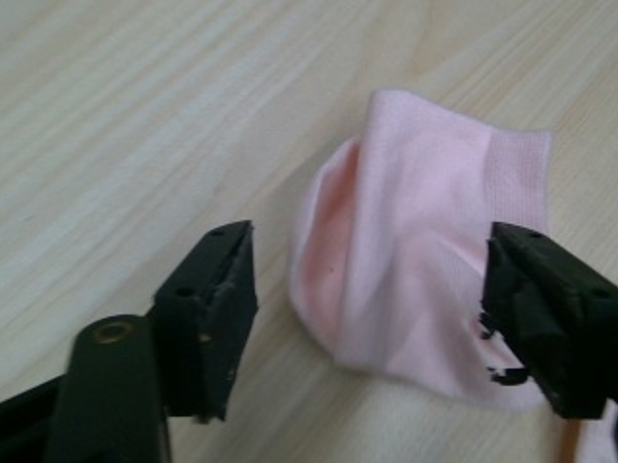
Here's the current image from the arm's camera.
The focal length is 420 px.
closer one? the spot at pixel x=483, y=22 / the spot at pixel x=76, y=112
Answer in a sentence. -> Comparing the spot at pixel x=483, y=22 and the spot at pixel x=76, y=112, the smaller distance from the camera belongs to the spot at pixel x=76, y=112.
how far away is the spot at pixel x=134, y=116 from the camera in this shot
Answer in a sentence. -> From where the picture was taken, the spot at pixel x=134, y=116 is about 14.2 centimeters away.
What is the direct line distance between the spot at pixel x=483, y=22 and the spot at pixel x=76, y=112? Answer in a sentence. -> The direct distance between the spot at pixel x=483, y=22 and the spot at pixel x=76, y=112 works out to 15.6 centimeters.
Say whether the spot at pixel x=12, y=91 is located less than 20 centimeters from the camera that shot this. -> yes
